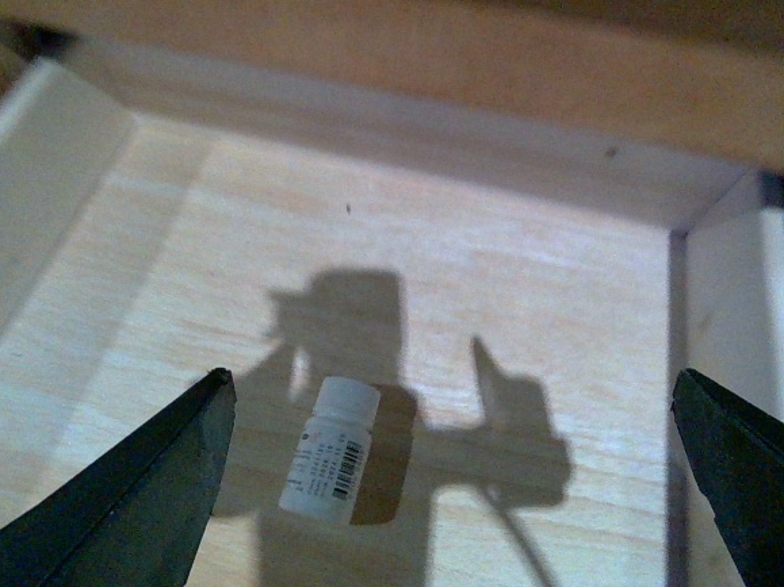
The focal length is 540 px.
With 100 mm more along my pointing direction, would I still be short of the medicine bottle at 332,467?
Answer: Nope.
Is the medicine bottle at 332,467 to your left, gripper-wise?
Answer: Yep.
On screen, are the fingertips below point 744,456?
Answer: Nope.
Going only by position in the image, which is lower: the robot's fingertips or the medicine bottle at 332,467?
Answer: The medicine bottle at 332,467.
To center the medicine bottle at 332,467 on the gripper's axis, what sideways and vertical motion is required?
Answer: 37 mm left, 104 mm down.
